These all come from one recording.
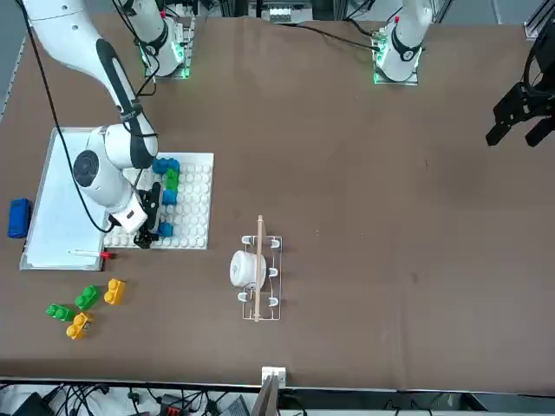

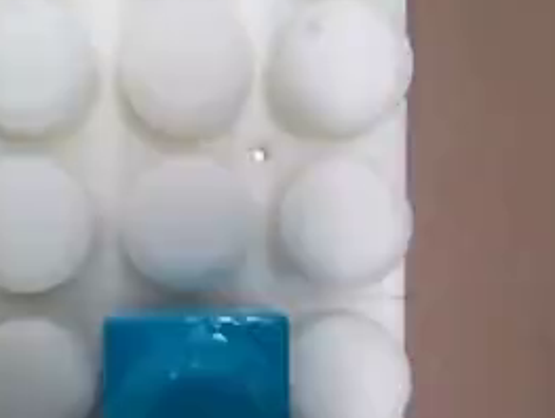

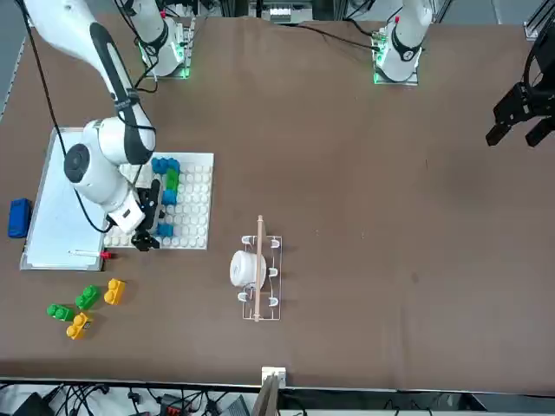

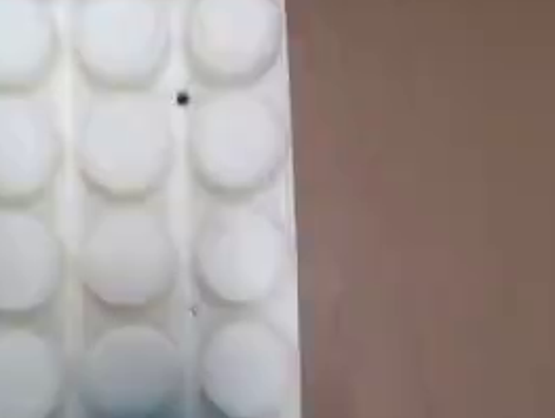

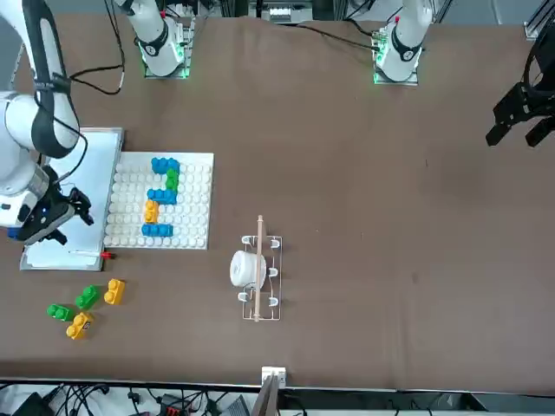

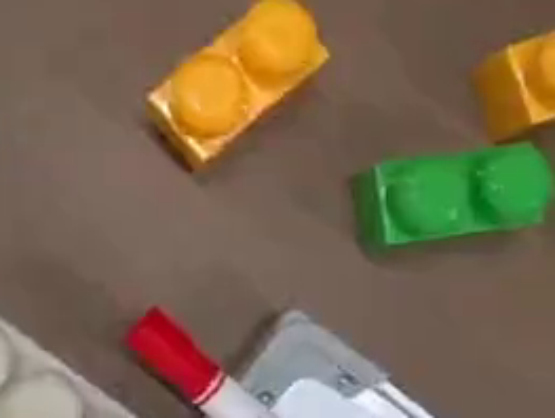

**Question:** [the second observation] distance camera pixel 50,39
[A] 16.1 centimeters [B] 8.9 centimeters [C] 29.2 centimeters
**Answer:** A

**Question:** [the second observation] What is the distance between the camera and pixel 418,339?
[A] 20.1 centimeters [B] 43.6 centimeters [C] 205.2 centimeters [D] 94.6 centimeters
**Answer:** A

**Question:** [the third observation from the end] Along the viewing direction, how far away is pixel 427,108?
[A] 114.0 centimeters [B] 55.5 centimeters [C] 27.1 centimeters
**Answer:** C

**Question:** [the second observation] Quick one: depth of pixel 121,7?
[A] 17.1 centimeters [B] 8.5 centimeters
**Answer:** A

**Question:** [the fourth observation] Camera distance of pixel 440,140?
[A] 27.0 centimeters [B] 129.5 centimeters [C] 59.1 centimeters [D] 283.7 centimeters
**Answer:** A

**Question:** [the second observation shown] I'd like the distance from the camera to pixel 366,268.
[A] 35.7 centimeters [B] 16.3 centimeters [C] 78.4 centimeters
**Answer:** B

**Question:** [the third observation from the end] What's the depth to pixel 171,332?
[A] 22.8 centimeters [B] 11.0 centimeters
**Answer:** A

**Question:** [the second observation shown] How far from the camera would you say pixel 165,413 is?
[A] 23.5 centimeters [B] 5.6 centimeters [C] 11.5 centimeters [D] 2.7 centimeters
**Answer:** C

